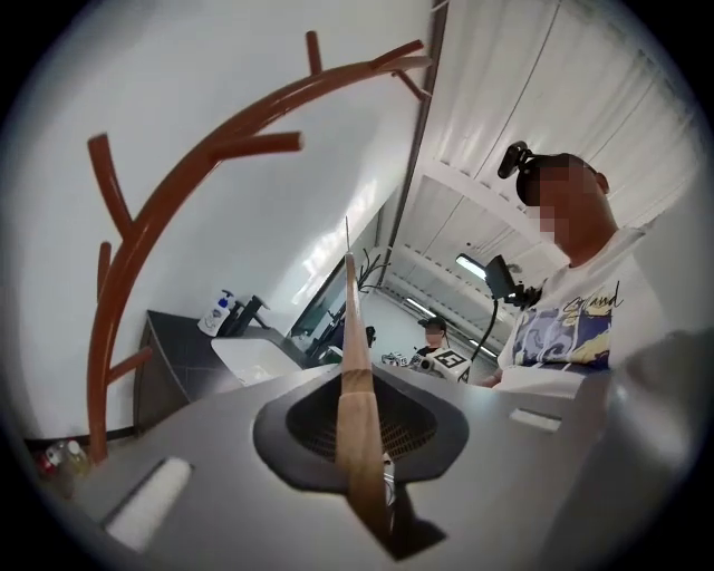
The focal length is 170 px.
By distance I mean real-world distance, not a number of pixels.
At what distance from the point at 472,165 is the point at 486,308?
2.752 metres

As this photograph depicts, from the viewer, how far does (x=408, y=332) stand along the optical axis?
4711 mm

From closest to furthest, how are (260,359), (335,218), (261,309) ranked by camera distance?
(260,359) → (261,309) → (335,218)

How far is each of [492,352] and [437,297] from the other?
241.8cm

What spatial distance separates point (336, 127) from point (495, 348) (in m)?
5.639

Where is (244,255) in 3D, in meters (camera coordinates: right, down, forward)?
(-0.425, -0.105, 0.574)

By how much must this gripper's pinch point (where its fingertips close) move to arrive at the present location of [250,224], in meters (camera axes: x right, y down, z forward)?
(-0.381, -0.261, 0.413)

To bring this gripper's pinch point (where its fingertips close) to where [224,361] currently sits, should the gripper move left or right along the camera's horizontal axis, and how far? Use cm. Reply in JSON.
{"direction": "left", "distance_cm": 42.3}

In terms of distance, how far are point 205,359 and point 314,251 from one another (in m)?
0.793

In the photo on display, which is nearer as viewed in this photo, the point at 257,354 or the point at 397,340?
the point at 257,354

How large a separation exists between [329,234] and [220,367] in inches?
35.96

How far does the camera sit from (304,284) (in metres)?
1.141

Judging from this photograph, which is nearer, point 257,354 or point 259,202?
point 259,202

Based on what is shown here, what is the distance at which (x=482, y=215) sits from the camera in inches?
64.24

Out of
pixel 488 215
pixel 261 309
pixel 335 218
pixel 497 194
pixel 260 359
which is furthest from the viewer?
pixel 488 215

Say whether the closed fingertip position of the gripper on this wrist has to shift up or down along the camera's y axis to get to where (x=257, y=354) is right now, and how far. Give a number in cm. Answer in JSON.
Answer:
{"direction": "down", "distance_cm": 24.8}

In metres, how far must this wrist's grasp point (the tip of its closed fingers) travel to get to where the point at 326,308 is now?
2.665

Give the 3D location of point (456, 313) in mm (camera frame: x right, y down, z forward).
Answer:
(2826, 866, 4298)

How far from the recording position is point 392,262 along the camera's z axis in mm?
4110

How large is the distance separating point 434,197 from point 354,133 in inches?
62.74

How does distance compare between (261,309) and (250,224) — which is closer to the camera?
(250,224)

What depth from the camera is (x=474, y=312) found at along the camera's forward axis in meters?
3.600

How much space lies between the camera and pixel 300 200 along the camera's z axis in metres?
0.674

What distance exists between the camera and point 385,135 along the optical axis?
2.931 ft

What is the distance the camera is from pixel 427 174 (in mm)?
1459

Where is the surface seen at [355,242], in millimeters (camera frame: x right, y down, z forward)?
(-11, -519, 2110)

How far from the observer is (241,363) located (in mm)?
493
